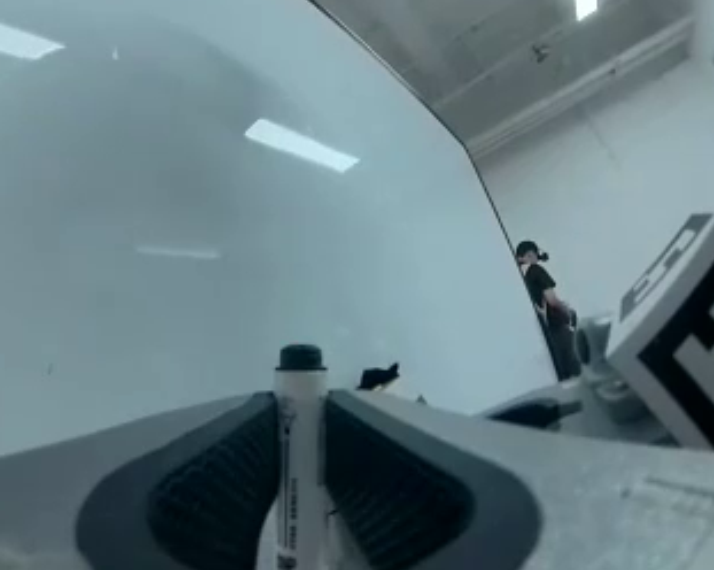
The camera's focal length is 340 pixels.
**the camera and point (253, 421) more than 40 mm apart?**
yes

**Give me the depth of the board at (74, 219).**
approx. 102 mm

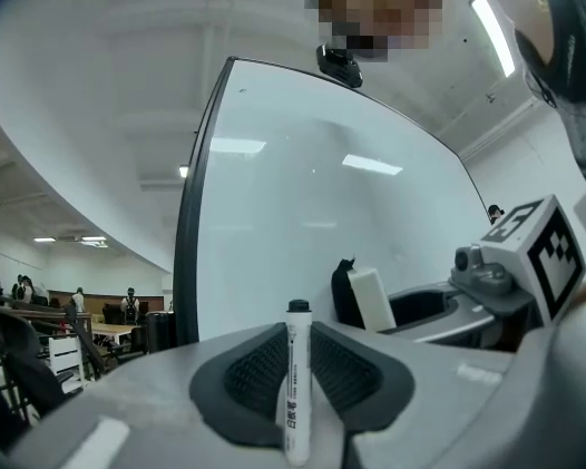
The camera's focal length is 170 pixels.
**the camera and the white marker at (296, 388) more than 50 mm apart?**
yes

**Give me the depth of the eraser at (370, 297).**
approx. 110 mm

